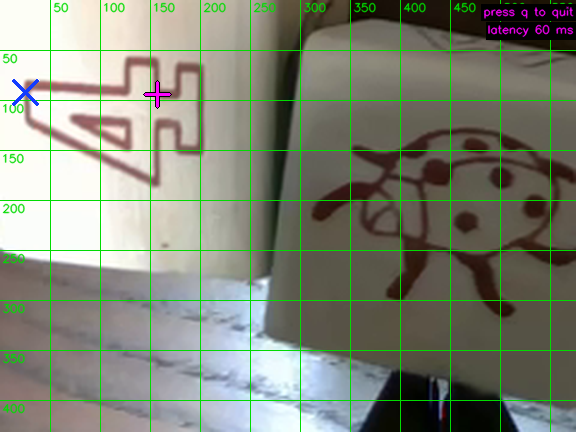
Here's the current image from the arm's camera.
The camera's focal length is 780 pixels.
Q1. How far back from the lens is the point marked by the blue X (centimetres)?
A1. 7.6 centimeters.

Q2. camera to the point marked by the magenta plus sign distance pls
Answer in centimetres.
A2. The point marked by the magenta plus sign sits about 7.2 centimeters away.

